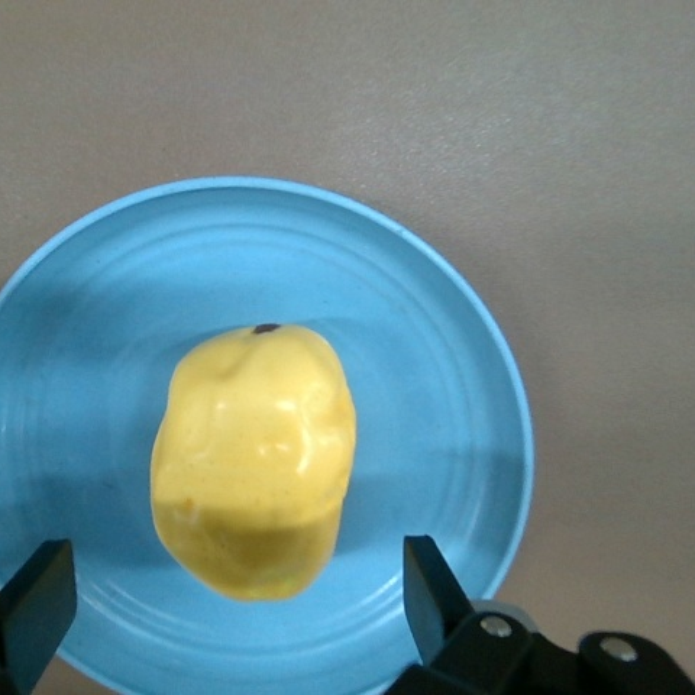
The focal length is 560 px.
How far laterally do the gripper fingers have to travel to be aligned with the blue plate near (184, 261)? left: 20 millimeters
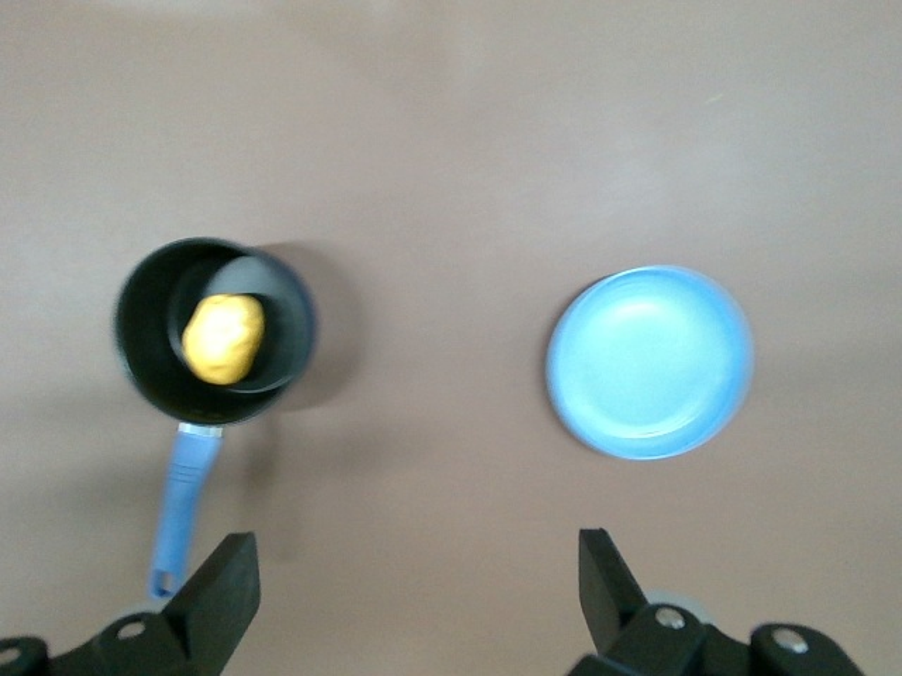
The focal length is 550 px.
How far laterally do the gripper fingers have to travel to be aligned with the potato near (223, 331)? left: 203 millimeters
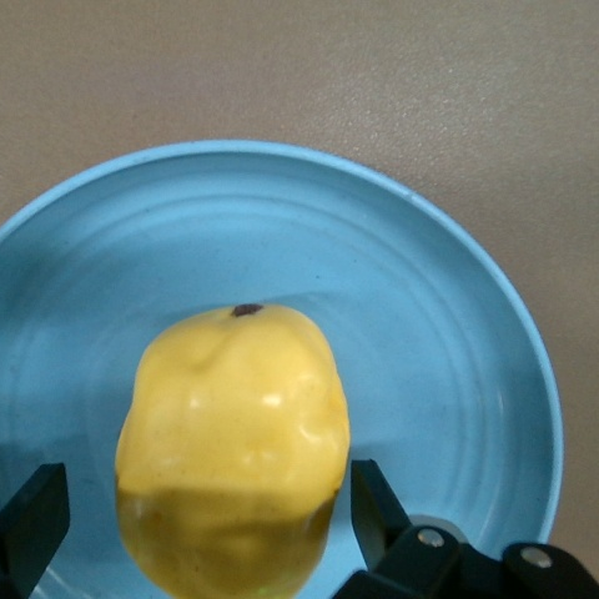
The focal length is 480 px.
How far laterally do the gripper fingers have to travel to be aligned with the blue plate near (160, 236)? left: 14 millimeters
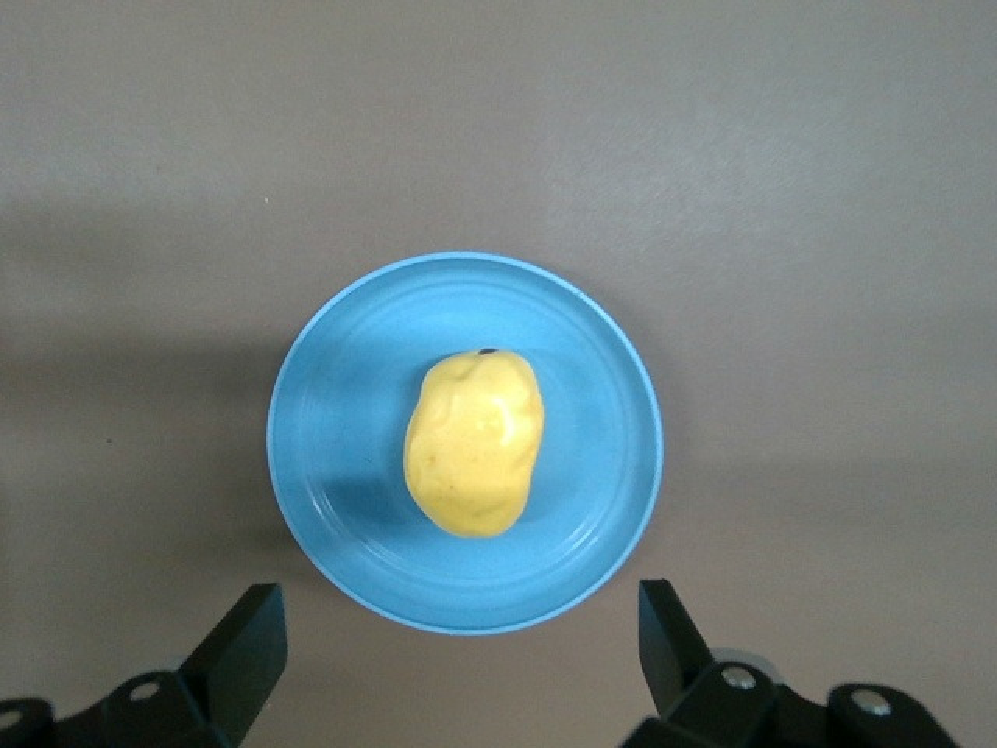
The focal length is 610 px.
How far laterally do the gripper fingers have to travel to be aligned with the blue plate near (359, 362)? left: 61 millimeters
